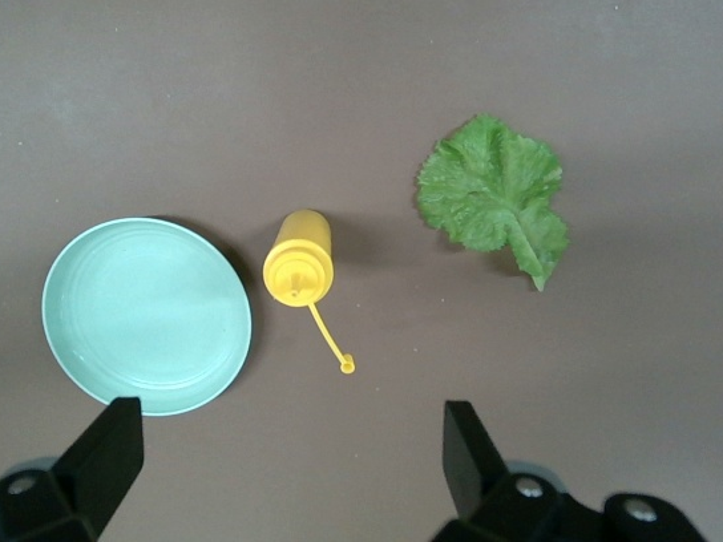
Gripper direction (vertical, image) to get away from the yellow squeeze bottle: down.
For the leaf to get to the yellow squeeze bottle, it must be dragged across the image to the left.
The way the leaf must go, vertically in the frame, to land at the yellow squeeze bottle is down.
